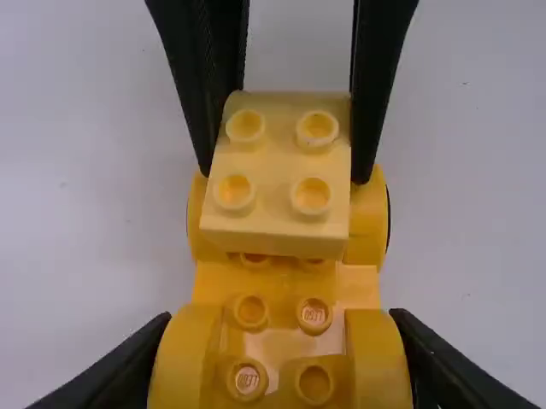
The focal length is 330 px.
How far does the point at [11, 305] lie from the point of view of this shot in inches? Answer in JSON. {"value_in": 4.6}
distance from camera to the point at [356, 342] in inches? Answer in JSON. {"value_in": 2.9}
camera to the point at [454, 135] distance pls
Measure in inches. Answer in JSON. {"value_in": 5.5}
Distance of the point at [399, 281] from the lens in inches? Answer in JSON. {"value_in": 4.4}
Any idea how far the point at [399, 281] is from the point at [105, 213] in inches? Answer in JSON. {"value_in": 4.5}
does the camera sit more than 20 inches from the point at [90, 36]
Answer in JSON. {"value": false}
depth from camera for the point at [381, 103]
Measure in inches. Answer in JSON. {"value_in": 2.8}
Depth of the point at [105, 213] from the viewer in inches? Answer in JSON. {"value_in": 5.2}
